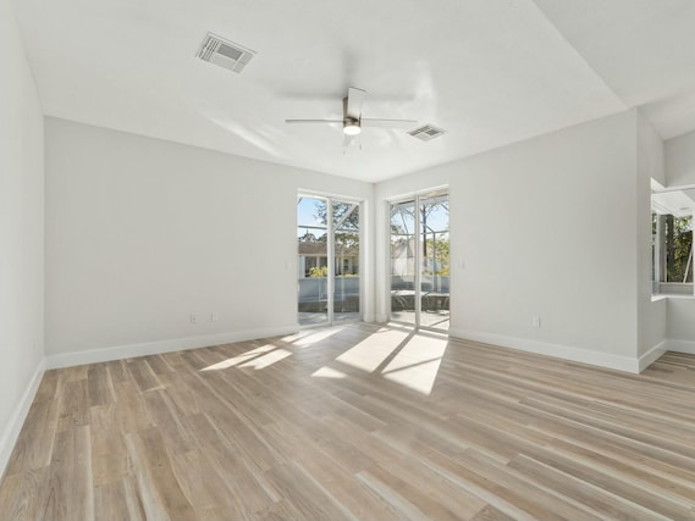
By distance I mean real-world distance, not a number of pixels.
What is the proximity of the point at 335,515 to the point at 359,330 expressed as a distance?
4.59 meters

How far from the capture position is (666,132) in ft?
14.7

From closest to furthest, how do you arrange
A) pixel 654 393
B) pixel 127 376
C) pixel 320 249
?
pixel 654 393 < pixel 127 376 < pixel 320 249

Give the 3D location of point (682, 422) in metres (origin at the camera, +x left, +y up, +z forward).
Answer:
(-2.49, -1.21, 2.58)

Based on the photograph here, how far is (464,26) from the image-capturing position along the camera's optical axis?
2527 millimetres

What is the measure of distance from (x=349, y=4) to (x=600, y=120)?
343cm

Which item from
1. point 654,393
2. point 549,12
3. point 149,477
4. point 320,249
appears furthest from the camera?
point 320,249

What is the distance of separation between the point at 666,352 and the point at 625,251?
1.84 meters

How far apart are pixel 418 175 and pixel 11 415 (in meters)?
5.84

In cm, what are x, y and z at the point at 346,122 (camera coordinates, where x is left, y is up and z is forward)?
(1, 139, 354)

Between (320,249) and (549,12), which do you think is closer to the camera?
(549,12)

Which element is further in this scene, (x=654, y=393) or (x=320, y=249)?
(x=320, y=249)

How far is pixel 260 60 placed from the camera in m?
2.96

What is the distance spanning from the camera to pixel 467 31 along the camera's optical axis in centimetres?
258

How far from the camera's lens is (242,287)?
17.9 ft

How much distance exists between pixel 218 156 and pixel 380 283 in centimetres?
376

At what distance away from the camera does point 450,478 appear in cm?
192

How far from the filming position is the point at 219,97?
11.9 feet

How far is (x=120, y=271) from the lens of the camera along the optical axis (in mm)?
4446

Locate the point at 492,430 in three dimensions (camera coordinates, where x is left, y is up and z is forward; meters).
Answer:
(-1.03, -1.21, 2.48)

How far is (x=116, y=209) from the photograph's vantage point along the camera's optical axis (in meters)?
4.43

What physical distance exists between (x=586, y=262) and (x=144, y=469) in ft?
15.5

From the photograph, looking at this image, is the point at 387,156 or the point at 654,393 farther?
the point at 387,156
